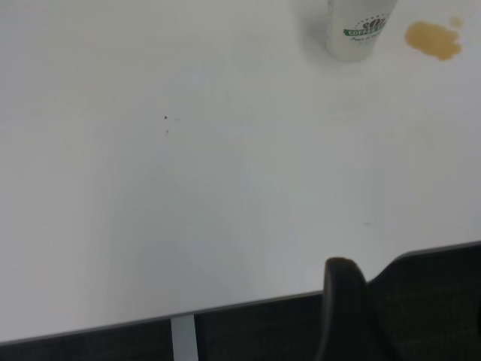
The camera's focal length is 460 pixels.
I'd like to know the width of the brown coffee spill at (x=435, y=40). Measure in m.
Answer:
0.072 meters
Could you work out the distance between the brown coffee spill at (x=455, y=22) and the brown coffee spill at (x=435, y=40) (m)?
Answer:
0.044 meters
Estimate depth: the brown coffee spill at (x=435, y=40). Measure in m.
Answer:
0.607 meters
